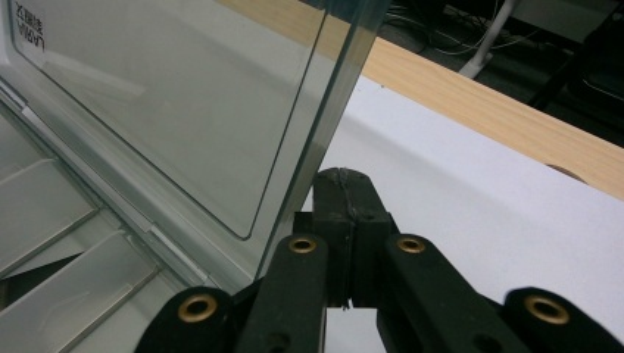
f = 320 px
<question>Need depth of the surface at (184, 264) from the camera. [centimetres] A rough figure will do. Spell it out.</question>
<answer>eleven centimetres</answer>
<question>Tell me the distance between the camera and the surface at (518, 49). [centimetres] A rough figure will do. Spell it out.</question>
<answer>one hundred fifty-eight centimetres</answer>
<question>Taking 8 centimetres as the threshold, is the surface at (158, 305) beyond it from the camera? Write 1 for yes and 0 for no.</question>
<answer>1</answer>
<question>For this image, determine the depth of the surface at (172, 281). [centimetres] A rough figure will do. Spell it out.</question>
<answer>fourteen centimetres</answer>
<question>Depth reading at the surface at (499, 63) (centimetres)? A rough figure will do. Spell it out.</question>
<answer>one hundred forty-nine centimetres</answer>
<question>Estimate the camera's range to the surface at (523, 255). [centimetres] A rough figure will do. Spell it out.</question>
<answer>seventeen centimetres</answer>
<question>What distance is the surface at (508, 203) from the camera at (centimetres)? A rough figure will do. Spell it out.</question>
<answer>nineteen centimetres</answer>
<question>distance between the surface at (518, 49) and the surface at (499, 63) (centimetres)? A rough figure will do. Spell it out.</question>
<answer>twenty-one centimetres</answer>
